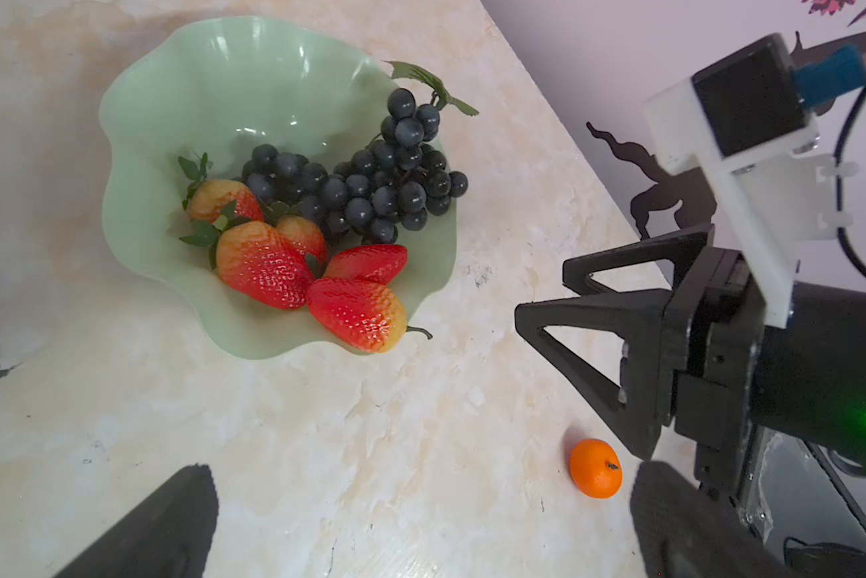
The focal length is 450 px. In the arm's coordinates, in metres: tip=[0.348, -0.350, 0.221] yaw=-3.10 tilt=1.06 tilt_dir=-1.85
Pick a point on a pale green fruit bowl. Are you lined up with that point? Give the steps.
Pale green fruit bowl: at (225, 66)
Going straight down, the gripper lands at: (239, 503)
Error right in the picture ≈ -0.061 m
Error up in the picture ≈ 0.241 m
Picture right, in the arm's axes = (cos(yaw), sin(yaw)) = (cos(-3.10), sin(-3.10)) = (-0.999, -0.042)
Picture up, in the arm's axes = (-sin(yaw), cos(yaw)) = (0.042, -0.999)
Move = error right × picture right + error up × picture up = -0.061 × (-0.999, -0.042) + 0.241 × (0.042, -0.999) = (0.071, -0.238) m
New position = tip + move = (0.348, -0.350) + (0.071, -0.238) = (0.419, -0.588) m
Length of the move = √(0.071² + (-0.238)²) = 0.248 m
Lined up (within 0.02 m)? 0.248 ≥ 0.02, so no
